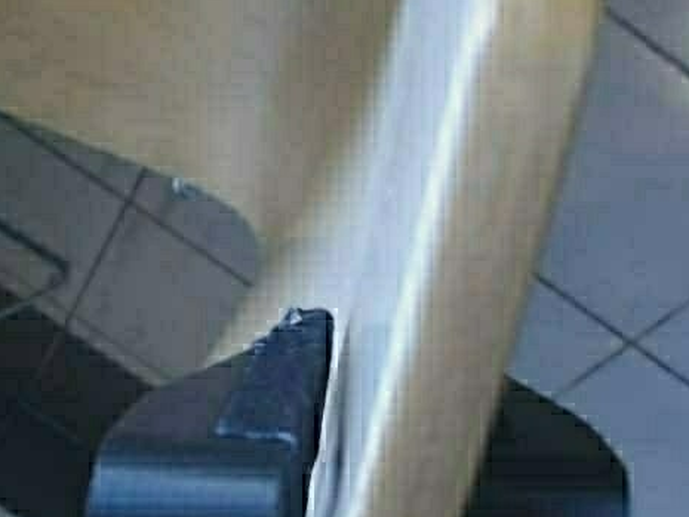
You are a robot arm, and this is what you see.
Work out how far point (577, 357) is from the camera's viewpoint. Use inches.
Point (577, 357) sits about 41.9 inches away.
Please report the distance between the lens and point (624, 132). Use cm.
That's 87.8 centimetres.
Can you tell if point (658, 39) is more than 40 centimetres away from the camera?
yes
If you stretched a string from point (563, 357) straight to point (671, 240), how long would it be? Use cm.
20.4 centimetres or so.
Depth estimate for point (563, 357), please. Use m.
1.072 metres, roughly.
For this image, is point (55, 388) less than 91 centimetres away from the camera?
no
